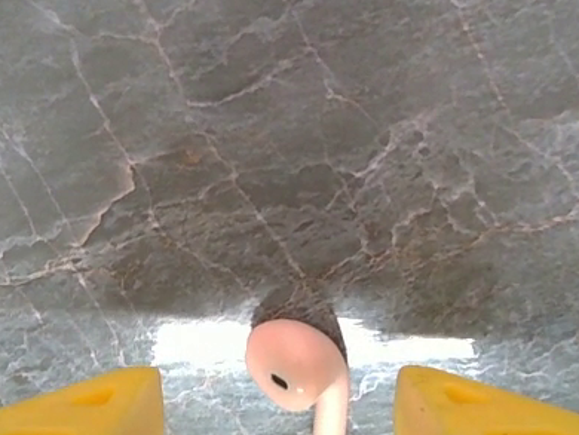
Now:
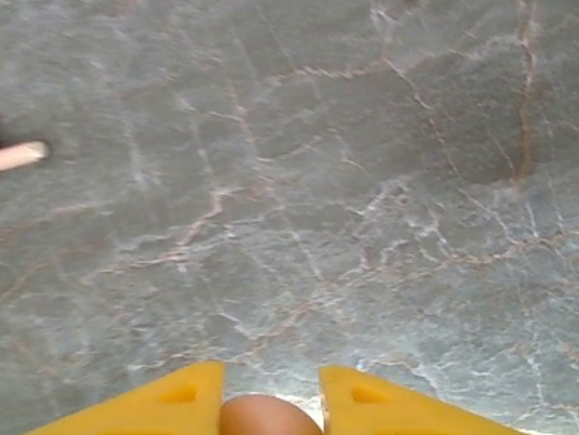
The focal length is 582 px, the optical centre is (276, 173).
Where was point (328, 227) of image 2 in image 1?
[309, 200]
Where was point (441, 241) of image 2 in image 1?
[479, 205]
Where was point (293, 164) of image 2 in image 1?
[247, 107]
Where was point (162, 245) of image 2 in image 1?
[45, 250]
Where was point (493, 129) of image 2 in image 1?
[559, 34]
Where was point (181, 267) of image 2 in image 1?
[81, 280]
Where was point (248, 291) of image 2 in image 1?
[191, 303]
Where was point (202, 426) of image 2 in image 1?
on the gripper
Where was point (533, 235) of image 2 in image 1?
out of view
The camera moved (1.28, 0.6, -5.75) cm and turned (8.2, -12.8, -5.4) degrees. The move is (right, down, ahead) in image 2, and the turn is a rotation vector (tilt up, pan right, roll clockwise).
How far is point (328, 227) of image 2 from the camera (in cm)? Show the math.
Match in image 1: (309, 200)
Lens distortion: small
With the camera's turn undone = (309, 200) rotated by (-8.2, 12.8, 5.4) degrees = (438, 297)
Parallax in x = 438 - 328 = 110 px
Pixels from centre = 438 - 276 = 162 px
Depth = (focal length * move right - pixels from centre * move ahead) / parallax = (582 * 1.28 - 162 * (-5.75)) / 110 = (744.96 - (-931.5)) / 110 = 1676.46 / 110 = 15.2 cm
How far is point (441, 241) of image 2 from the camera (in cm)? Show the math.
Match in image 1: (479, 205)
Lens distortion: small
With the camera's turn undone = (479, 205) rotated by (-8.2, 12.8, 5.4) degrees = (638, 327)
Parallax in x = 638 - 441 = 197 px
Pixels from centre = 638 - 276 = 362 px
Depth = (focal length * move right - pixels from centre * move ahead) / parallax = (582 * 1.28 - 362 * (-5.75)) / 197 = (744.96 - (-2081.5)) / 197 = 2826.46 / 197 = 14.3 cm
